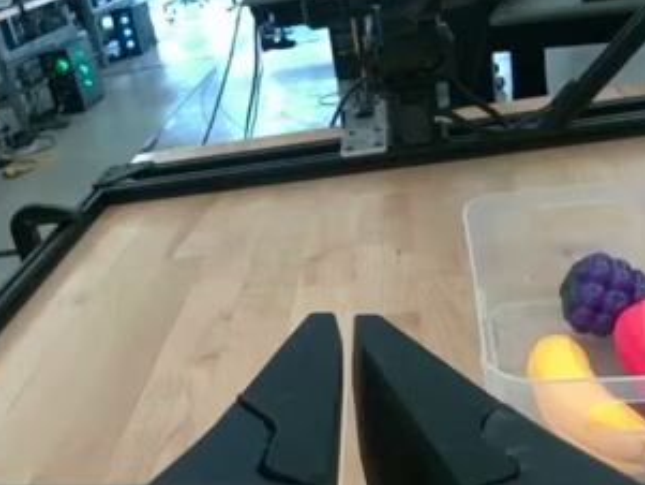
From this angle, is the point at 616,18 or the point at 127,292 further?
the point at 616,18

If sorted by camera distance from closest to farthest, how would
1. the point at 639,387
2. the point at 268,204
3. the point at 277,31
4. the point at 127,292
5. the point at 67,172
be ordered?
the point at 639,387 → the point at 127,292 → the point at 268,204 → the point at 277,31 → the point at 67,172

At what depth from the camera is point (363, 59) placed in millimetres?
724

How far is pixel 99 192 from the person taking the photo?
0.791 metres

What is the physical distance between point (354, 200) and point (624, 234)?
26.9 cm

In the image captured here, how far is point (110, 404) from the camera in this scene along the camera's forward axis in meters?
0.455

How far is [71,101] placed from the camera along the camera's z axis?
15.826 ft

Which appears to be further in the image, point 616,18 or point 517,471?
point 616,18

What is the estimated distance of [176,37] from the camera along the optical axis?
5257 mm

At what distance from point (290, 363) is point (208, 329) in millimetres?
445

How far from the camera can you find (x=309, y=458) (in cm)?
6.4

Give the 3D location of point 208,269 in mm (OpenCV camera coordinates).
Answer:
(-101, 23, 609)

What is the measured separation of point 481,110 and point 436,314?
1.426 ft

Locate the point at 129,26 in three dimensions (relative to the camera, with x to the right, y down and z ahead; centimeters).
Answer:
(-144.6, -160.9, 507.7)

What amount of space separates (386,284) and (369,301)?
1.02 inches

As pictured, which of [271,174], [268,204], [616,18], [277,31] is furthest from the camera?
[277,31]

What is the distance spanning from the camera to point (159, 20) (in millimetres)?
5119

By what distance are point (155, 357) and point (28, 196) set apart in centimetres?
321.4

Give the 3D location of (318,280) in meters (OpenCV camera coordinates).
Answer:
(-0.004, 0.030, 0.558)

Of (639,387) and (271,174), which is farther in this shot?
(271,174)

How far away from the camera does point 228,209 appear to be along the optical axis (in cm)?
72.5

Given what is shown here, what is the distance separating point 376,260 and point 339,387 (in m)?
0.492

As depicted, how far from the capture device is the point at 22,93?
4450mm
